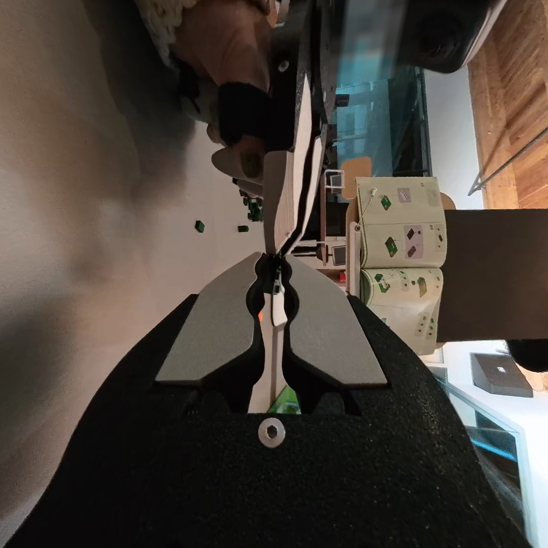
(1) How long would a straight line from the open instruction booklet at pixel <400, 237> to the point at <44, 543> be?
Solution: 52.7 cm
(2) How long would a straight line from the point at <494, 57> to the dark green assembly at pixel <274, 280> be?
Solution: 603.4 cm
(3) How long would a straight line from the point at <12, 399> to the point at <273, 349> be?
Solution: 41.1 cm
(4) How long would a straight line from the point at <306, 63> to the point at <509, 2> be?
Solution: 613.5 cm
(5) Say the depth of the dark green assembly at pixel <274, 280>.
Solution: 14.1 cm
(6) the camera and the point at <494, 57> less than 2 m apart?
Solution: no
